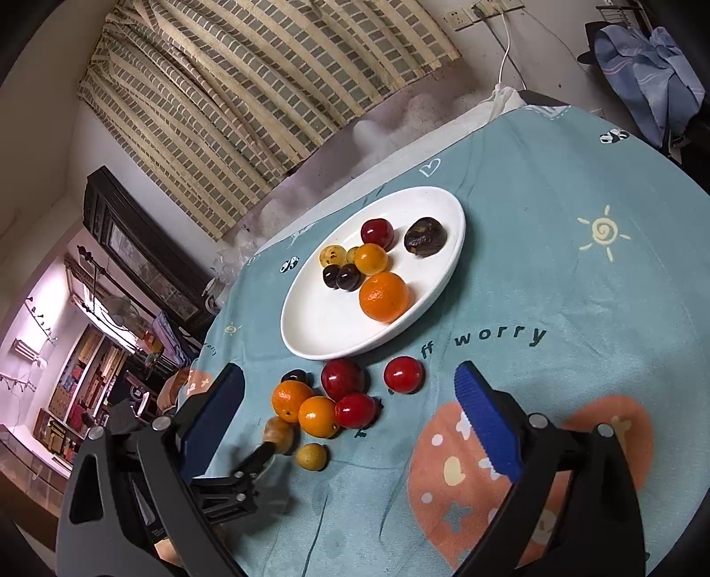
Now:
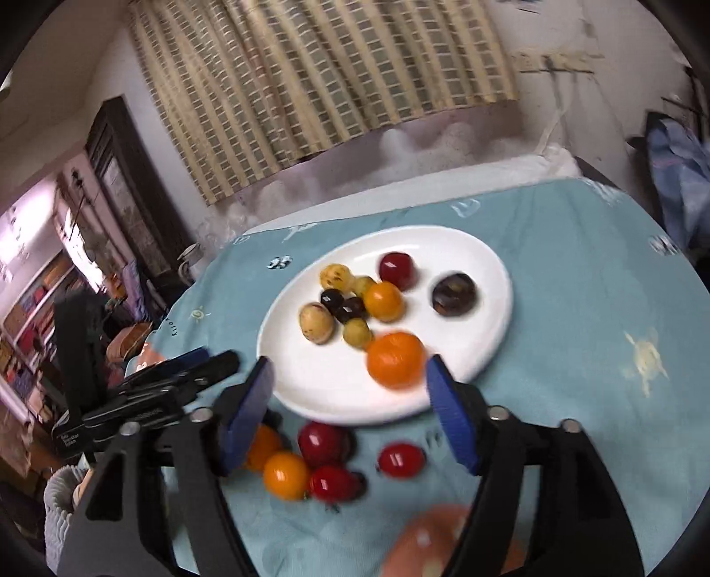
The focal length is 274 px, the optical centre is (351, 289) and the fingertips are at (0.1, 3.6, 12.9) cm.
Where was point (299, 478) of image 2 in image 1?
[326, 413]
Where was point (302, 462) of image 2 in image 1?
[328, 401]
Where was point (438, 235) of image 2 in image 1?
[406, 196]
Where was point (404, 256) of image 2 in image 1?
[379, 221]
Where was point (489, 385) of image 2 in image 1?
[464, 295]
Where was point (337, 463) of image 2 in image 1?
[356, 392]
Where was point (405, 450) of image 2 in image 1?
[402, 361]
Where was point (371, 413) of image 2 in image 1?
[371, 340]
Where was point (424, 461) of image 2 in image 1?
[422, 369]
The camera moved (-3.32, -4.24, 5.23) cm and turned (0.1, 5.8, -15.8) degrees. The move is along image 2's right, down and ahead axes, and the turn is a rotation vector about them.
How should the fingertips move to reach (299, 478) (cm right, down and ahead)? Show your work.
Same point in image 1: (326, 413)
Lens distortion: too large to triangulate
Depth ~ 15.3 cm
Right of the camera ~ -3.6 cm
Down from the camera ~ 13.0 cm
From the fingertips = (right, down, depth) - fingertips = (-3.6, 13.0, 15.3) - (0.1, 3.6, 12.9) = (-3.7, 9.4, 2.4) cm
If I closed now, would that point be between the fingertips? no
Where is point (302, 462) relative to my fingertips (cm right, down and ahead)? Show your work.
Same point in image 1: (328, 401)
Lens distortion: too large to triangulate
Depth ~ 16.4 cm
Right of the camera ~ -3.5 cm
Down from the camera ~ 12.3 cm
From the fingertips = (right, down, depth) - fingertips = (-3.5, 12.3, 16.4) - (0.1, 3.6, 12.9) = (-3.6, 8.7, 3.5) cm
If I closed now, would that point be between the fingertips? no
